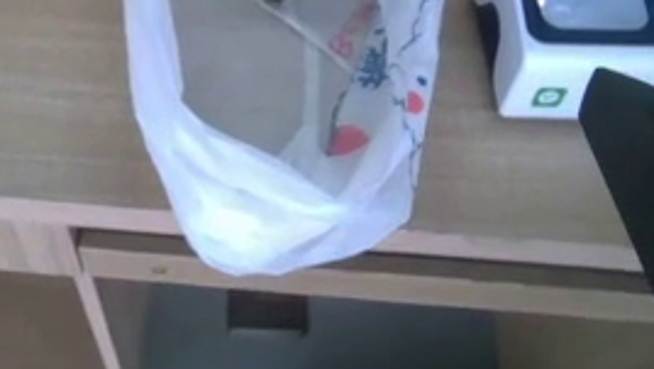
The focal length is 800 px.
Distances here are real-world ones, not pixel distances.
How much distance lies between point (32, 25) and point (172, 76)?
0.540ft

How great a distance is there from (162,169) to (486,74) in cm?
23.2

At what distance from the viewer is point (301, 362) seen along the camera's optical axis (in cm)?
109.1

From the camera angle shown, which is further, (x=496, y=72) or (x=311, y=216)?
(x=496, y=72)

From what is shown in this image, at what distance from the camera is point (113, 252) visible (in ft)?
1.689

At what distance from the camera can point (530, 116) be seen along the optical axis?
495 mm

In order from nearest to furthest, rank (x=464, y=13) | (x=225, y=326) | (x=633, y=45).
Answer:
1. (x=633, y=45)
2. (x=464, y=13)
3. (x=225, y=326)

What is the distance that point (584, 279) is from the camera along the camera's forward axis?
0.534 meters

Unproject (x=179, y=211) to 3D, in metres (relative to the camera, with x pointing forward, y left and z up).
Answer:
(0.390, 0.073, -0.013)

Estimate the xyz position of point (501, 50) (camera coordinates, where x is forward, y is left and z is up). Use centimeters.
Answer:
(49.1, -9.9, 7.9)

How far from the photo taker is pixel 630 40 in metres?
0.469

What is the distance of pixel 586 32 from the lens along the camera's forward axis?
469mm

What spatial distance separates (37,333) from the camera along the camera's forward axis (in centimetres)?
93.2

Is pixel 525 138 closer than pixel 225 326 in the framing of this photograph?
Yes

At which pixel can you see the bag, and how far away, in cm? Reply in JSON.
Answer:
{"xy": [269, 47], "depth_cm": 49.6}

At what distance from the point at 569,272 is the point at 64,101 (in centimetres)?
32.3

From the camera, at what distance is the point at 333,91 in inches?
19.03

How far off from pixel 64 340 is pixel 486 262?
0.595 meters
